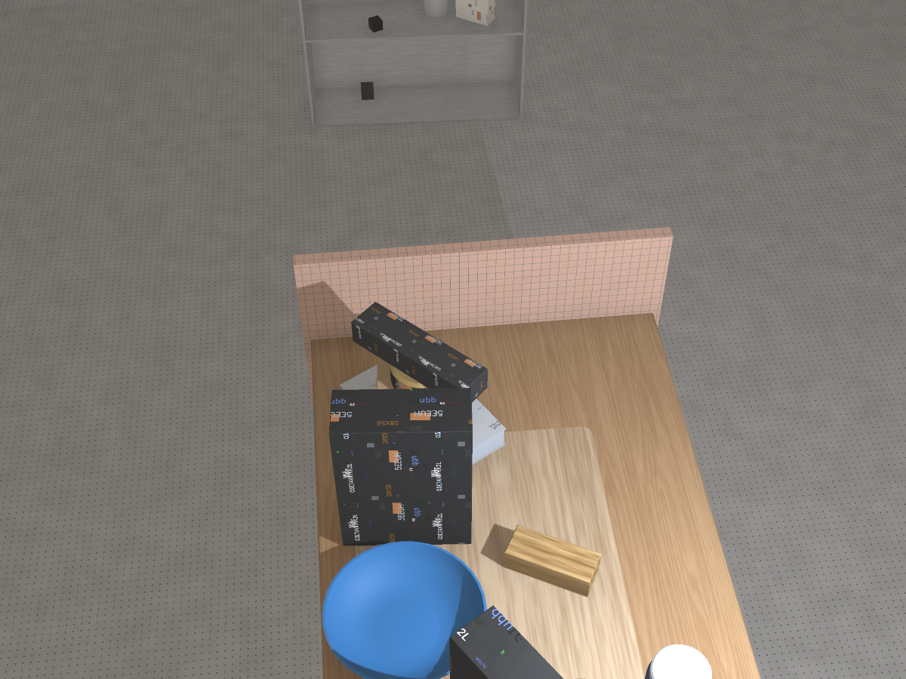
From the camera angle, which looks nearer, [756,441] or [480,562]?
[480,562]

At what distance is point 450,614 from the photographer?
58.67 inches

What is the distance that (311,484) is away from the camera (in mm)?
2537

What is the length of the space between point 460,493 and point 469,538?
96 millimetres

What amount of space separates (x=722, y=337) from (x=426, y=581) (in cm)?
147.2

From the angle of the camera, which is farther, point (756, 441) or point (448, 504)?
point (756, 441)

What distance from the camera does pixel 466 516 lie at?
4.983 feet

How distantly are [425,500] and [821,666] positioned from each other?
1.11 metres

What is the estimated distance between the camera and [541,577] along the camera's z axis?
1.52 meters

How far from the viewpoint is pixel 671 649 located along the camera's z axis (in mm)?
1300

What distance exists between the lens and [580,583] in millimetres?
1496

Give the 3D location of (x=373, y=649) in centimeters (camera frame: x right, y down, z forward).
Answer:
(-9.4, 36.5, 146.1)

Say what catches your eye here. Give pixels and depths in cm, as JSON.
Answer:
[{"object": "box", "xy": [417, 351], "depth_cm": 156.9}, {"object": "bowl", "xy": [400, 610], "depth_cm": 149.7}]

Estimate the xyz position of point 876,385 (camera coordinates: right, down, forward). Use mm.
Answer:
(923, 101, 2708)

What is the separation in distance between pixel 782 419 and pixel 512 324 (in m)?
1.05

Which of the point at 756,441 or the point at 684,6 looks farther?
the point at 684,6

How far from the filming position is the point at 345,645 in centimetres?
144.9

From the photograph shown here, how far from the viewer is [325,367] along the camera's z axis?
1.77 metres
